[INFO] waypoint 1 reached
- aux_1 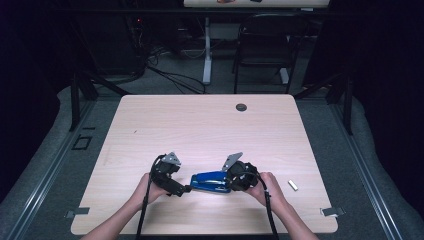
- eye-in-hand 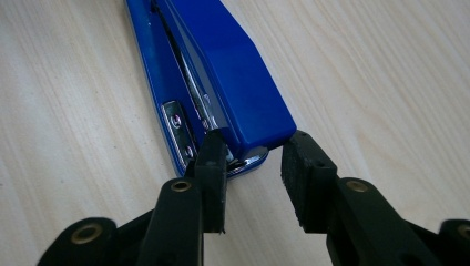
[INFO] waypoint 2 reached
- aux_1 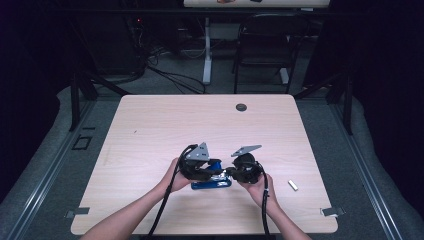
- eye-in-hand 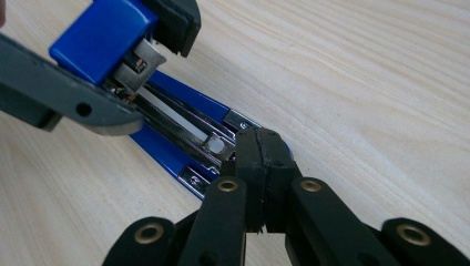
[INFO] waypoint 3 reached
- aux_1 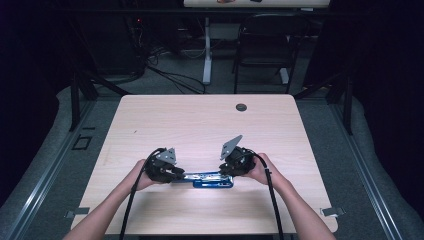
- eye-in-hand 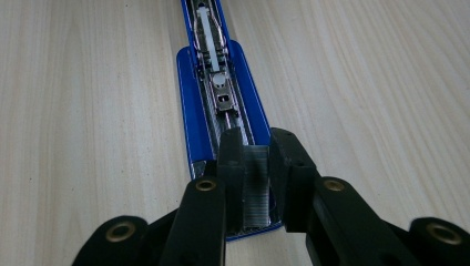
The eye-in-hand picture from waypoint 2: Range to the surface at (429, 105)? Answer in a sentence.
The depth at the surface at (429, 105) is 5.9 inches.
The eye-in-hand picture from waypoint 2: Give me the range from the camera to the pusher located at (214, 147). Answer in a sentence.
Looking through the camera, the pusher located at (214, 147) is about 5.5 inches away.
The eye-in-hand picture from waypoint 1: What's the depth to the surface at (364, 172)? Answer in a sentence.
Measured from the camera, the surface at (364, 172) is 6.4 inches away.
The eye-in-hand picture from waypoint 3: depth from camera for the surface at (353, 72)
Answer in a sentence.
The photo places the surface at (353, 72) at a depth of 7.2 inches.
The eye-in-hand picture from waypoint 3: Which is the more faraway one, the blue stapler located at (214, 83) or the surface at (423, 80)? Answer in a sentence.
Measured from the camera, the farther of the blue stapler located at (214, 83) and the surface at (423, 80) is the surface at (423, 80).
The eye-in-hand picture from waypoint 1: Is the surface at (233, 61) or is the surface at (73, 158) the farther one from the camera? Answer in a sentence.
Between the surface at (233, 61) and the surface at (73, 158), the more distant from the lens is the surface at (73, 158).
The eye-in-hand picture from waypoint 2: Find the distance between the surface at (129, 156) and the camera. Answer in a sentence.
From the lens, the surface at (129, 156) is about 6.6 inches away.
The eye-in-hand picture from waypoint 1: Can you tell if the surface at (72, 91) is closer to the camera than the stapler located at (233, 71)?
No.
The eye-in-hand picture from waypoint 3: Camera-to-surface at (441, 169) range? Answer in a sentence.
Seen from the camera, the surface at (441, 169) lies at a depth of 6.5 inches.
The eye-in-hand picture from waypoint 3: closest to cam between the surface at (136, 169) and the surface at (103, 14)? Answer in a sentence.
Of the surface at (136, 169) and the surface at (103, 14), nearest the camera position is the surface at (136, 169).
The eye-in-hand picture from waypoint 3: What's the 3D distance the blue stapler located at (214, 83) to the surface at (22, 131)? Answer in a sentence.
The real-world distance between the blue stapler located at (214, 83) and the surface at (22, 131) is approximately 5.3 inches.
